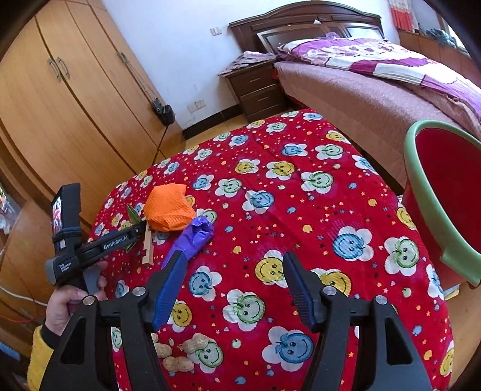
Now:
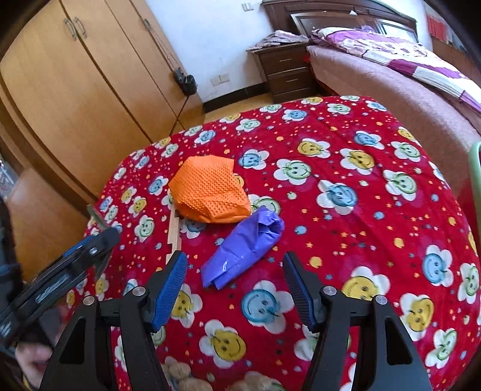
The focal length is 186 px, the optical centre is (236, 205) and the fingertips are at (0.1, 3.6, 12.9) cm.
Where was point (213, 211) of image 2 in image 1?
[170, 223]
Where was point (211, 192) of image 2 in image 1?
[169, 209]
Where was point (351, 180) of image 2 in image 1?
[271, 187]
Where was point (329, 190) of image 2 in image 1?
[252, 197]
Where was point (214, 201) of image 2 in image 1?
[170, 216]
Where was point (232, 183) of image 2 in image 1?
[182, 202]
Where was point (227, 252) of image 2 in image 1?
[176, 248]
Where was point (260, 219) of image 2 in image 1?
[193, 222]
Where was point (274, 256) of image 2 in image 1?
[209, 249]
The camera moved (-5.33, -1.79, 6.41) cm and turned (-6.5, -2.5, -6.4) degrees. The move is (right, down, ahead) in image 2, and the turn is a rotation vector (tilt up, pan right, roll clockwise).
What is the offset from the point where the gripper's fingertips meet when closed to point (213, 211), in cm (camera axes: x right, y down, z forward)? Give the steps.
Same point in image 1: (170, 223)
Lens distortion: too large to triangulate
Estimated depth: about 16.0 cm
Right of the camera = (x - centre x) * depth / focal length = (213 - 236) * 16.0 / 186 = -2.0 cm
Down from the camera = (y - centre y) * depth / focal length = (211 - 205) * 16.0 / 186 = 0.5 cm
Offset = (right, down, depth) - fingertips = (-2.0, 0.5, 16.0) - (0.1, 3.6, 12.9) = (-2.1, -3.1, 3.1) cm
Between the fingers? no
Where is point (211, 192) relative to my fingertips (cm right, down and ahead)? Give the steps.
Same point in image 1: (169, 209)
Lens distortion: too large to triangulate
Estimated depth: about 17.0 cm
Right of the camera = (x - centre x) * depth / focal length = (211 - 236) * 17.0 / 186 = -2.3 cm
Down from the camera = (y - centre y) * depth / focal length = (192 - 205) * 17.0 / 186 = -1.2 cm
Offset = (right, down, depth) - fingertips = (-2.3, -1.2, 17.0) - (0.1, 3.6, 12.9) = (-2.4, -4.8, 4.1) cm
Between the fingers? no
